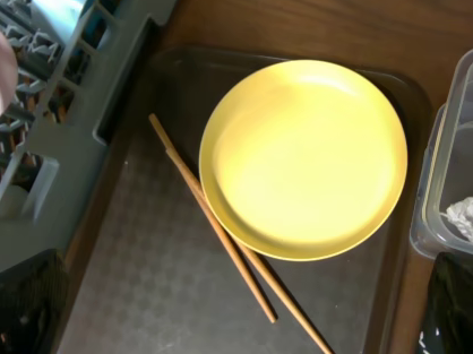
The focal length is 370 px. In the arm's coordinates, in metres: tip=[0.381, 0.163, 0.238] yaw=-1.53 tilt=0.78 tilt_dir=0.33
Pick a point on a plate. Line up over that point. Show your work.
Plate: at (303, 152)
Going straight down, the gripper lands at: (317, 272)
Offset right in the image ≈ -0.008 m
Offset up in the image ≈ 0.109 m
Image right, in the arm's axes = (cos(yaw), sin(yaw)) = (cos(-1.53), sin(-1.53)) = (0.041, -0.999)
Image up, in the arm's axes = (-sin(yaw), cos(yaw)) = (0.999, 0.041)
Move = offset right × image right + offset up × image up = -0.008 × (0.041, -0.999) + 0.109 × (0.999, 0.041) = (0.109, 0.012) m
Goal = tip + move = (0.381, 0.163) + (0.109, 0.012) = (0.490, 0.175) m
Distance to move = √(0.109² + 0.012²) = 0.110 m
Lined up already (within 0.02 m)? 0.110 ≥ 0.02, so no
